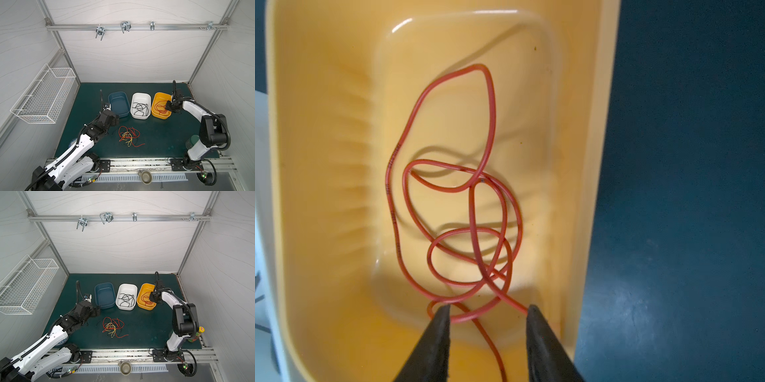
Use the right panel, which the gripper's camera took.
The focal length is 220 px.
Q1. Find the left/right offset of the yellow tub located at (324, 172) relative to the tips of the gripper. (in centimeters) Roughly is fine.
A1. Left 10 cm.

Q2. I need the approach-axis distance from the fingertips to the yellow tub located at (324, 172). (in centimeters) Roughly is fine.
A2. About 7 cm.

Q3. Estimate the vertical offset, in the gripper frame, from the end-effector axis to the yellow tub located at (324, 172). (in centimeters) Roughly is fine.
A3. Up 3 cm.

